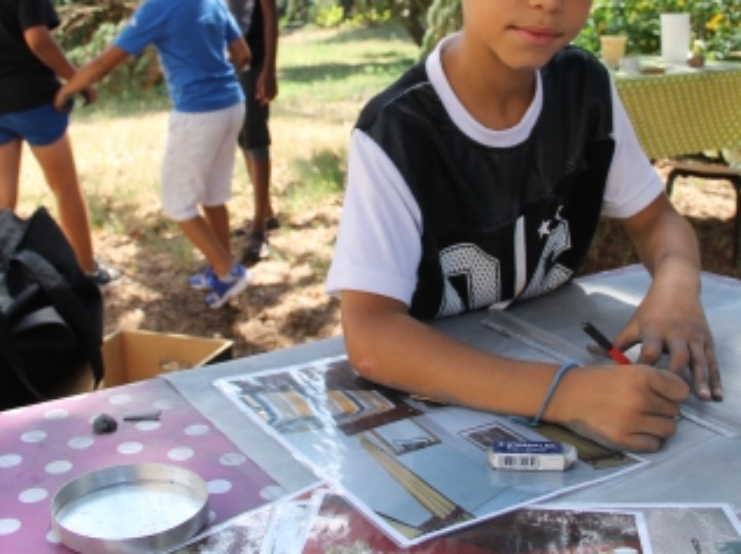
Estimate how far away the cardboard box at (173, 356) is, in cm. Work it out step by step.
Edge pixels: (105, 370), (232, 341)
Physical size ≈ 37.4 cm
Size in pixels = √((232 − 105)² + (370 − 341)²) = 130 px
Focal length ≈ 960 px
Distance = focal length × physical size ÷ size in pixels = 960 × 37.4 ÷ 130 = 276.2 cm
